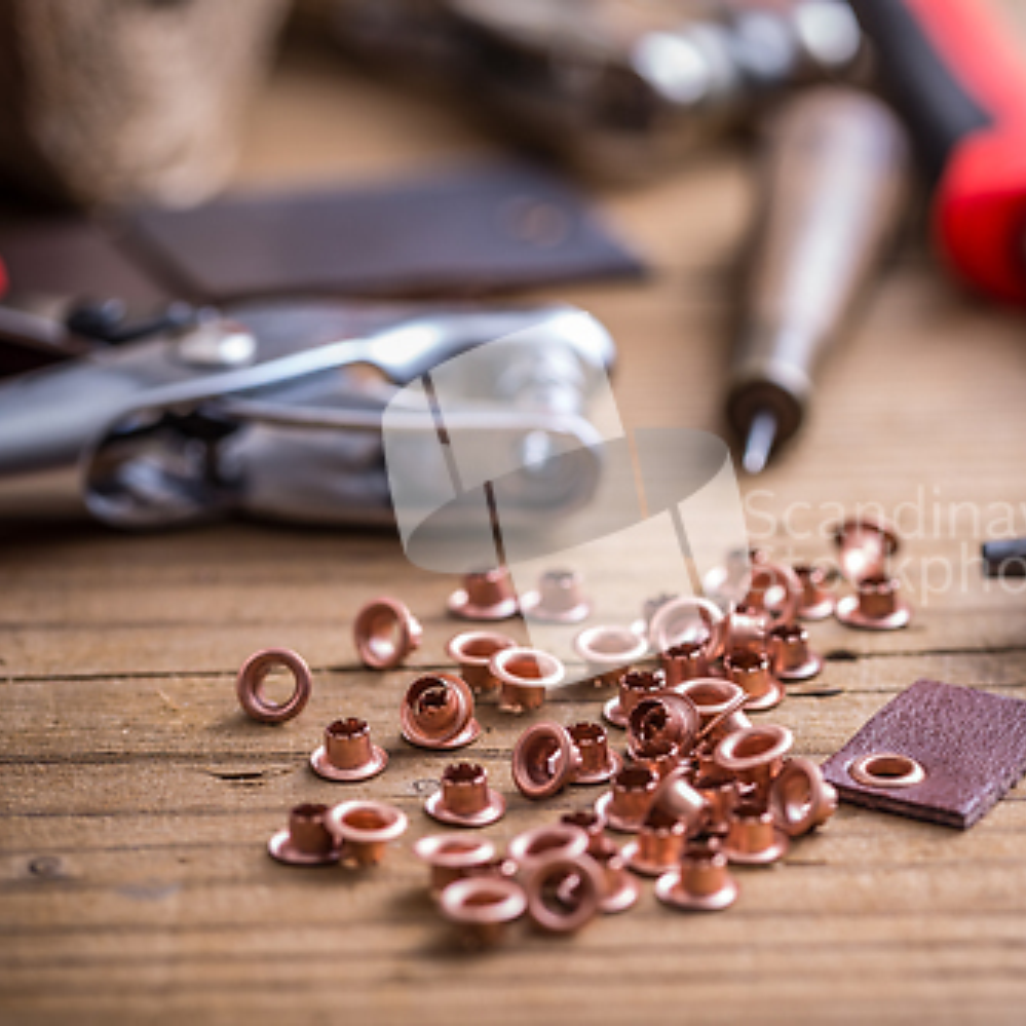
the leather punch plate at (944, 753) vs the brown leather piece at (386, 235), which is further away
Probably the brown leather piece.
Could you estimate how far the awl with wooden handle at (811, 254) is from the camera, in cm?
Close to 33.5cm.
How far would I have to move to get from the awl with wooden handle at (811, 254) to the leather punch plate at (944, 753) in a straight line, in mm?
About 109mm apart.
